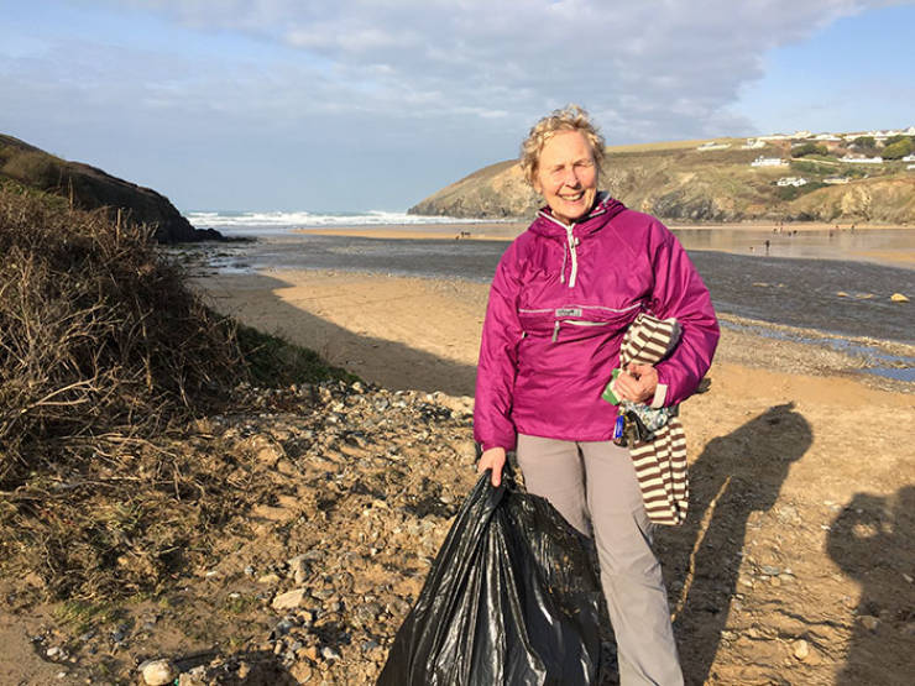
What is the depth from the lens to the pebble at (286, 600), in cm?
262.7
